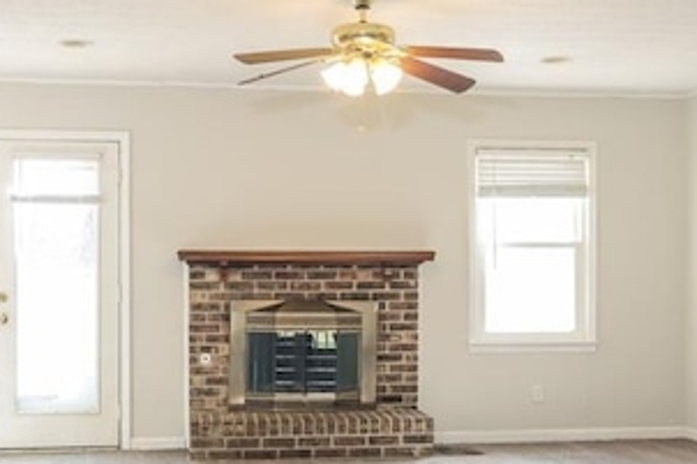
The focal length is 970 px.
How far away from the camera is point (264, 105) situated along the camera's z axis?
6.58 metres

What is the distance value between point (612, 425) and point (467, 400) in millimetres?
1078

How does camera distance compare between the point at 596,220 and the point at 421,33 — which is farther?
the point at 596,220

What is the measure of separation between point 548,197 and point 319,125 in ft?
5.57

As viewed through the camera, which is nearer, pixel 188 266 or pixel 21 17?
pixel 21 17

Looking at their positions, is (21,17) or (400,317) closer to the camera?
(21,17)

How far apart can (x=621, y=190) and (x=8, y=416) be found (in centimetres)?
447

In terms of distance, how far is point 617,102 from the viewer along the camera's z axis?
6.97 meters

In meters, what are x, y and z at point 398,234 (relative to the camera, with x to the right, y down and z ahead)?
(0.34, 0.02, 6.67)

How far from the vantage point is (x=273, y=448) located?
598 centimetres

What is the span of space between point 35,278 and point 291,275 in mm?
1677

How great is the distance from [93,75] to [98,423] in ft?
7.40

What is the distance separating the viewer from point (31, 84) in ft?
20.9

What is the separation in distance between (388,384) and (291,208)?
4.45ft

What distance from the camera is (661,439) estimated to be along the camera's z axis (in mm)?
6742

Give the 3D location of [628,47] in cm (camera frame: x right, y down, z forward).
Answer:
(156, -102, 551)

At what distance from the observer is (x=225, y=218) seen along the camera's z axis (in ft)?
21.3

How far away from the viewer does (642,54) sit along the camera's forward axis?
5686 mm

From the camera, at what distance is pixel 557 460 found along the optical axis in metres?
5.94

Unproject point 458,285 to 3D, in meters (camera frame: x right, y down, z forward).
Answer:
(0.76, 0.37, 6.73)

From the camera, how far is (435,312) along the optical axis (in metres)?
6.67
